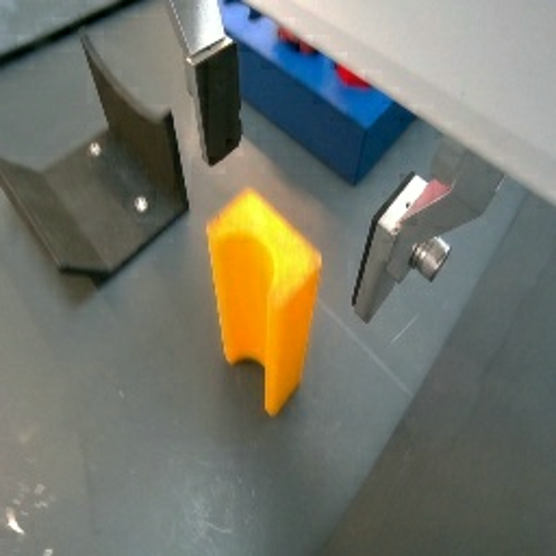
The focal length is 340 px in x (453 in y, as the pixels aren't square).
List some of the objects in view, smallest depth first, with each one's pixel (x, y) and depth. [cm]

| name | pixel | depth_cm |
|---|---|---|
| orange plastic block | [266, 276] | 16.4 |
| blue box | [348, 129] | 28.6 |
| black metal bracket | [105, 200] | 28.9 |

